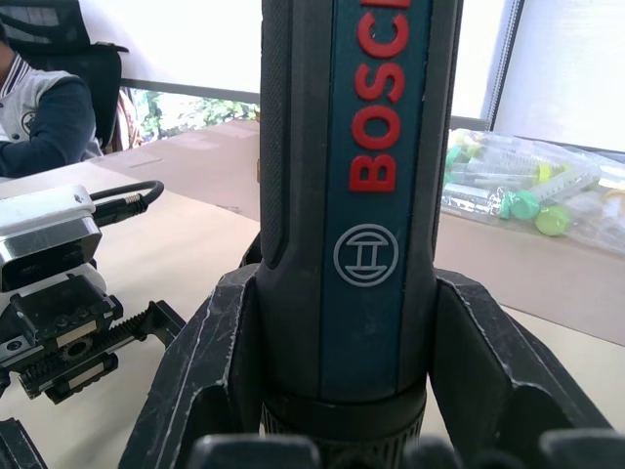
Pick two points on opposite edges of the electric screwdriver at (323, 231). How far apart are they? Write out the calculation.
Physical size ≈ 3.1 cm
Endpoints: (262, 230), (435, 234)
Apparent size = √((435 − 262)² + (234 − 230)²) = 173 px
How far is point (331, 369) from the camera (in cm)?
7.2
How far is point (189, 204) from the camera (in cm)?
49.4
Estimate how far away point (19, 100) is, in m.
1.018
